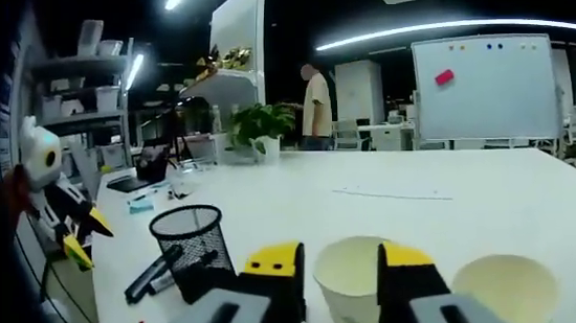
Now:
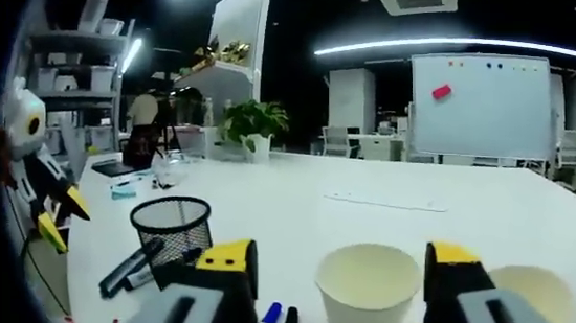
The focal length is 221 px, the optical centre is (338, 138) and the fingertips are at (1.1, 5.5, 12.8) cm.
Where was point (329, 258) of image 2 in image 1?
[324, 253]
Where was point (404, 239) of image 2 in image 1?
[408, 229]
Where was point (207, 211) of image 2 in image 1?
[219, 216]
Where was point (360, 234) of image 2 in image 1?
[367, 226]
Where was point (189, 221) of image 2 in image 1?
[203, 226]
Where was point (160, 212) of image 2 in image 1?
[177, 221]
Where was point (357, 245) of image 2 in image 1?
[348, 237]
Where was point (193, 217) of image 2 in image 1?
[206, 223]
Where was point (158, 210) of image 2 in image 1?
[175, 219]
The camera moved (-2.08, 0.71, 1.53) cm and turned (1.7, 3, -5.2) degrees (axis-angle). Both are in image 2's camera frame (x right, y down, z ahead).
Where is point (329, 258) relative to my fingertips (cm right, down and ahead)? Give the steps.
Match in image 1: (324, 253)
Lens distortion: large, but it has little effect on this depth
Corrected for the turn = (324, 253) rotated by (-1.7, -3, 5.2) degrees = (301, 260)
Shift in x = 301 - 329 = -28 px
Pixels from centre = 301 - 338 = -37 px
Depth = (focal length * move right - pixels from centre * move ahead) / shift = (221 * (-2.08) - (-37) * 1.53) / (-28) = (-459.68 - (-56.61)) / (-28) = -403.07 / (-28) = 14.4 cm
Right of the camera ~ -0.7 cm
Down from the camera ~ 8.8 cm
Offset = (right, down, depth) - fingertips = (-0.7, 8.8, 14.4) - (1.1, 5.5, 12.8) = (-1.8, 3.3, 1.6) cm
Would closing now pinch that exact spot? no
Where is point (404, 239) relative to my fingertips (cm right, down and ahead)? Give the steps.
Match in image 1: (408, 229)
Lens distortion: too large to triangulate
Depth by eye ~ 31.2 cm
Right of the camera ~ 10.5 cm
Down from the camera ~ 16.0 cm
Offset = (right, down, depth) - fingertips = (10.5, 16.0, 31.2) - (1.1, 5.5, 12.8) = (9.4, 10.5, 18.4) cm
Would closing now pinch that exact spot? no
